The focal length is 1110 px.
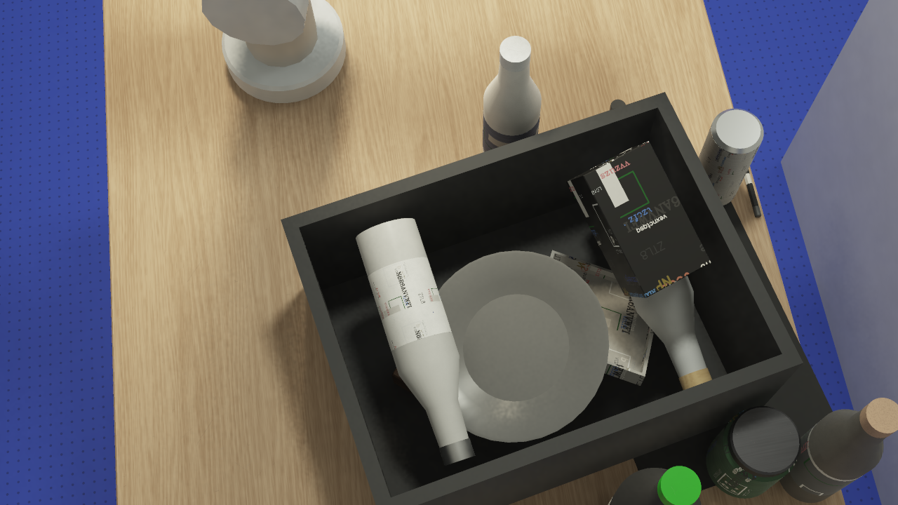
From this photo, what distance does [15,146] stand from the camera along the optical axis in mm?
2238

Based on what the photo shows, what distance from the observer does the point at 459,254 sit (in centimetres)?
122.6

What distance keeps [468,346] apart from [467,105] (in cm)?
34.1

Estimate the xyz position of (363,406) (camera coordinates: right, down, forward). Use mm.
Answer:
(-89, 161, 1161)

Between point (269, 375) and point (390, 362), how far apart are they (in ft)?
0.43

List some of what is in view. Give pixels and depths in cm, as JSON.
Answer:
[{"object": "bottle", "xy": [511, 97], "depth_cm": 111.0}]

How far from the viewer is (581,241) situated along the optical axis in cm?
122.9

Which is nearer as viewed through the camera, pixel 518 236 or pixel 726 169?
pixel 726 169

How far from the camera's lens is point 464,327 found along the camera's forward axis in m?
1.09

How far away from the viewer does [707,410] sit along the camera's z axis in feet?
3.42

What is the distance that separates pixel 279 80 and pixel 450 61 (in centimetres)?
20.5

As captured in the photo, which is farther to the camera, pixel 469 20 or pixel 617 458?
pixel 469 20

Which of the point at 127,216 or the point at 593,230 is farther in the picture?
the point at 127,216

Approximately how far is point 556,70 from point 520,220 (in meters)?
0.20

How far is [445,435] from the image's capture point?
3.359 feet

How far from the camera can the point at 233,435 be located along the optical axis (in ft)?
3.80

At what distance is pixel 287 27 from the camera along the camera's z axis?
117.9 centimetres

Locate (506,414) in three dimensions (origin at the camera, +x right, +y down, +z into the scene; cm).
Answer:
(5.4, 15.5, 105.9)
